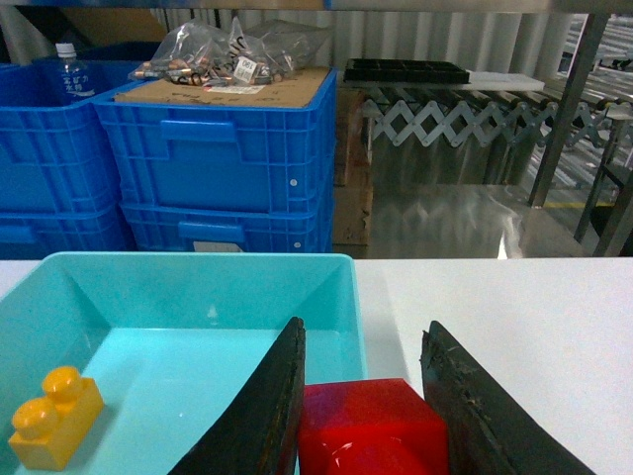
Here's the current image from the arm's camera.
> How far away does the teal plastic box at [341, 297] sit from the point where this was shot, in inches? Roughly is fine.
About 17 inches
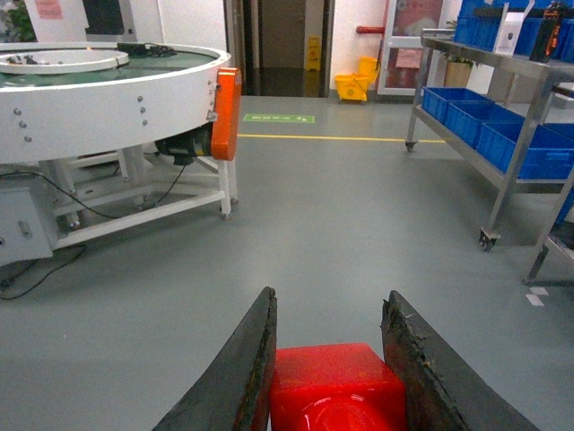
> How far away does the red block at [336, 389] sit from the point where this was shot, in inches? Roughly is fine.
About 3 inches
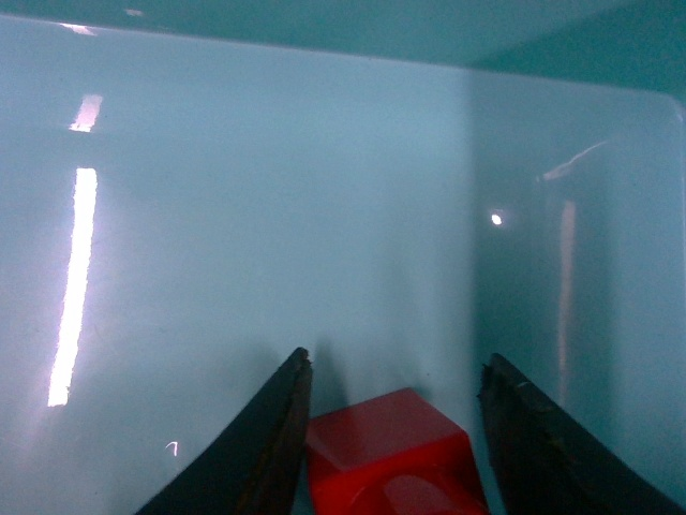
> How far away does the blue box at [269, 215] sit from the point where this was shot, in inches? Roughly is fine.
About 4 inches
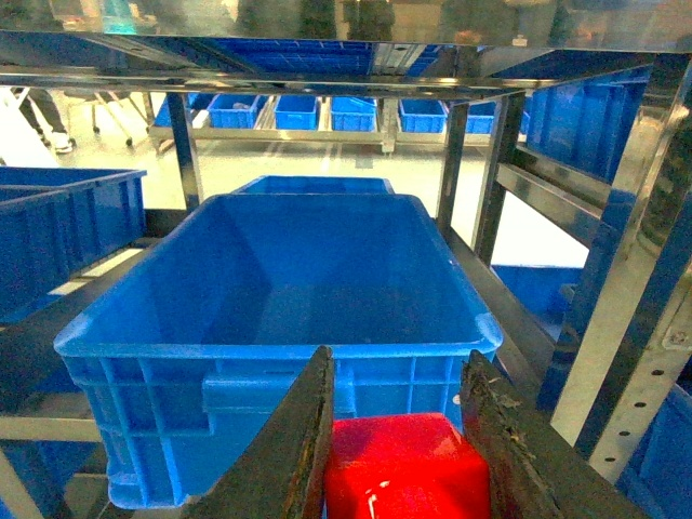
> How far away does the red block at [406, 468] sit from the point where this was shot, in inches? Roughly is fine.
About 3 inches
